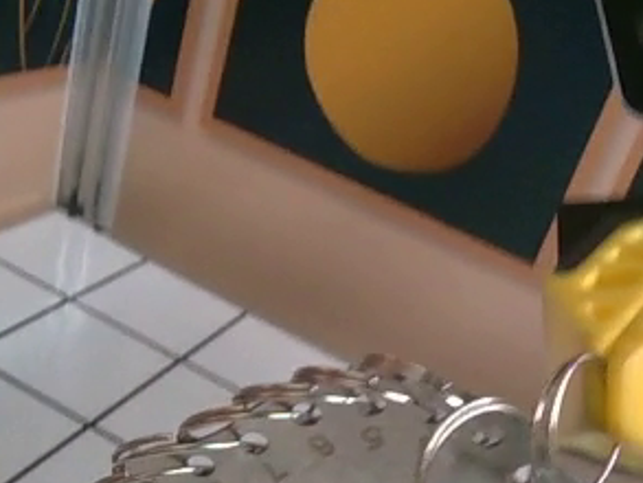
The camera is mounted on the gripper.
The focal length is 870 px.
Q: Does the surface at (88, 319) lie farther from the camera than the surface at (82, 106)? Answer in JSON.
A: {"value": false}
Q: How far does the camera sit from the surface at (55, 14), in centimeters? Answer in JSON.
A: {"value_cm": 74.5}
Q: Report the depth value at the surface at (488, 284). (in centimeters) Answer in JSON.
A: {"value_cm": 71.2}
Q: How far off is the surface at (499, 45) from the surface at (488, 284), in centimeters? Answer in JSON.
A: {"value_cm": 19.1}
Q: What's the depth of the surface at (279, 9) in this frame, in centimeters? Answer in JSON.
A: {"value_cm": 72.8}
